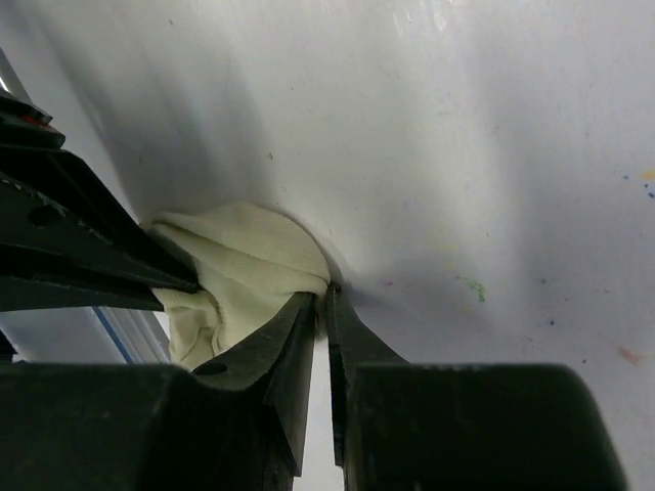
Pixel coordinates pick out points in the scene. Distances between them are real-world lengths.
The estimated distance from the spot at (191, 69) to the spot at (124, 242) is 70mm.
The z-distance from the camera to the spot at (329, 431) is 203mm.
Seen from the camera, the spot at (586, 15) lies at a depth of 75mm.
